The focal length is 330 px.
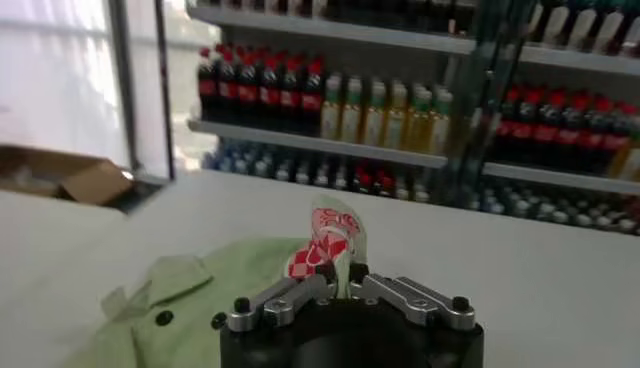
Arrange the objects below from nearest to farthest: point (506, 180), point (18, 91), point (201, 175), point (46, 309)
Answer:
1. point (46, 309)
2. point (201, 175)
3. point (506, 180)
4. point (18, 91)

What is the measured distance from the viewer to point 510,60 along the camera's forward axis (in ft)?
2.809

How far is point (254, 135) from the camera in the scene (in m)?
1.110

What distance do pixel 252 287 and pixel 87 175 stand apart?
1.809m

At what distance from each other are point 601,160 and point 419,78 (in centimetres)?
66.8

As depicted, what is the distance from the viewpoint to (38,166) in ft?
6.263

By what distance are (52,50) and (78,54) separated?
135 mm

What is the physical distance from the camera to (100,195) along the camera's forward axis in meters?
1.744

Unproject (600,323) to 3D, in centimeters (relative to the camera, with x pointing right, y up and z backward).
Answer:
(33.3, -16.3, -39.0)

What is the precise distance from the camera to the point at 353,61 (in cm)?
128.4

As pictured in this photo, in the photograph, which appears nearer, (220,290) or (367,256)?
(220,290)

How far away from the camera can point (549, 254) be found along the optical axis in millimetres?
508

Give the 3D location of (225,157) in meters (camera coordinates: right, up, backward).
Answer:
(-0.379, 0.115, -1.276)

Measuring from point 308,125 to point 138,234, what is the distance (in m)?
0.751

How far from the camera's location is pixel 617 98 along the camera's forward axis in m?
1.267

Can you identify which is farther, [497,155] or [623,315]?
[497,155]

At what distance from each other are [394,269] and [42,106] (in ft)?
7.297

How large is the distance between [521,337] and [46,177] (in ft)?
8.006

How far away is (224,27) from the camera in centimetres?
130.9

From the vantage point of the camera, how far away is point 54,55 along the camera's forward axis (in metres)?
1.693

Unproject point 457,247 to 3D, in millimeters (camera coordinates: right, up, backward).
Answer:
(205, -92, -500)

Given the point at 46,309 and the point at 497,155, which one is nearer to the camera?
the point at 46,309

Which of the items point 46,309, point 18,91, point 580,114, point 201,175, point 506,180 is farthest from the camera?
point 18,91
